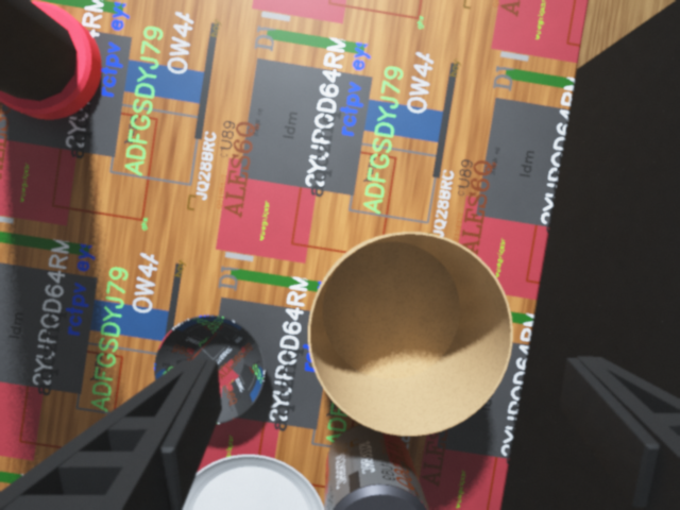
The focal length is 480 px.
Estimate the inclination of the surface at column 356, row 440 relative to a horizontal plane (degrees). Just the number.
90
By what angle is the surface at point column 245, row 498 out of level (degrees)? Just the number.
0
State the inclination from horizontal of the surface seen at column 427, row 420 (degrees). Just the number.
90
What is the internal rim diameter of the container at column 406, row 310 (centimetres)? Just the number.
13.0
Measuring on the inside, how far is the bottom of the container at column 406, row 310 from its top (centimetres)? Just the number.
10.2
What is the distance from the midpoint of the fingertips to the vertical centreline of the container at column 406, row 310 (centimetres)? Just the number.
4.9
